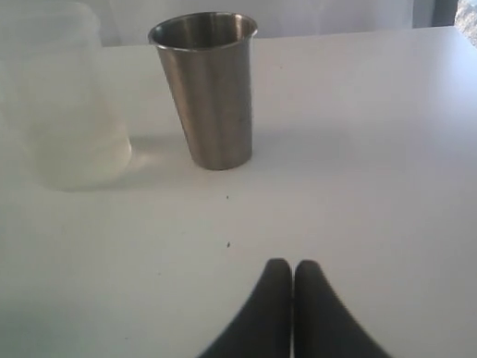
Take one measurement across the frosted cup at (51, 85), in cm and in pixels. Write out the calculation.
Actual size ≈ 15.5 cm
Opposite edges: (31, 5), (78, 187)
Size in pixels = √((78 − 31)² + (187 − 5)²) = 188 px
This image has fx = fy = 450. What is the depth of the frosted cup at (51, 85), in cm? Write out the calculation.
Depth = focal length × actual size ÷ size in pixels = 450 × 15.5 ÷ 188 = 37.1 cm
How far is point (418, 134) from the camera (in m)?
0.47
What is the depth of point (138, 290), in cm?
31.7
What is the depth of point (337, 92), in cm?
55.7
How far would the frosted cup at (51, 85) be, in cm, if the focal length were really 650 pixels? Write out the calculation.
Depth = focal length × actual size ÷ size in pixels = 650 × 15.5 ÷ 188 = 53.6 cm
